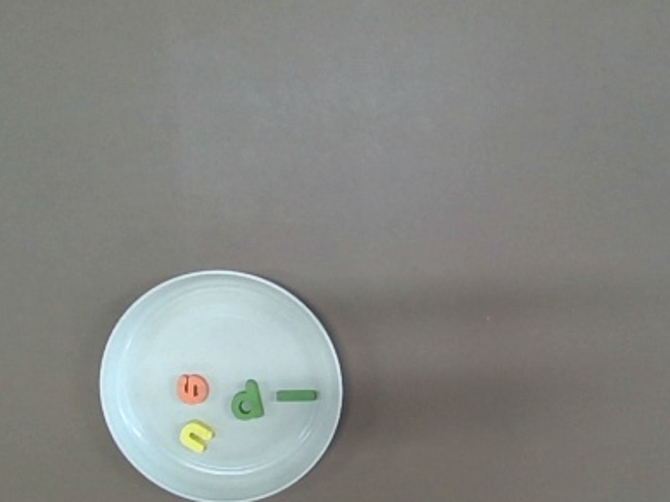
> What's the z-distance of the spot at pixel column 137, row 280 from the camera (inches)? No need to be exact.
Approximately 22in.
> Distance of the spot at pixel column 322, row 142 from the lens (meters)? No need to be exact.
Approximately 0.55m.
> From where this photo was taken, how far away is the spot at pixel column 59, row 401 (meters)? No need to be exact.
Approximately 0.58m.
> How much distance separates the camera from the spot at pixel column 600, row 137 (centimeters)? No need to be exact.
Approximately 54cm.
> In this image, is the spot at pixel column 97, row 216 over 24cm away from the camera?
Yes.
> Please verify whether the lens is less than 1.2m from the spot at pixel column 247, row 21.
Yes.
